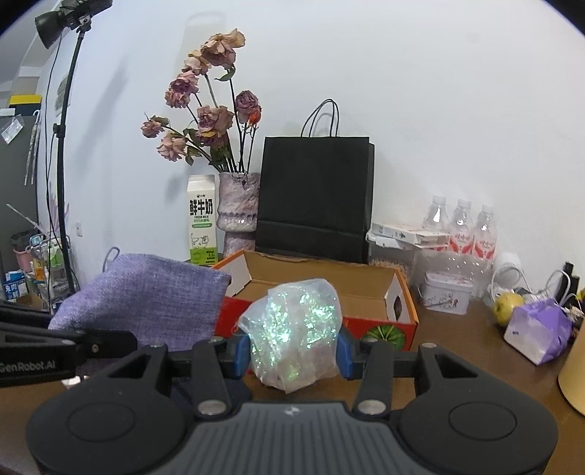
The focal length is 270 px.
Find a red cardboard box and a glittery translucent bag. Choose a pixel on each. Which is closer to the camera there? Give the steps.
Red cardboard box: at (374, 296), depth: about 53.6 cm
Glittery translucent bag: at (293, 325), depth: about 12.4 cm
Depths: 12.4 < 53.6
Closer: glittery translucent bag
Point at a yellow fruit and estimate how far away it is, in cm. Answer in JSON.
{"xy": [508, 300], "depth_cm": 39.3}
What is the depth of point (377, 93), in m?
0.545
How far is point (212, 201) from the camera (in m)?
0.643
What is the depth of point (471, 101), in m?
0.454
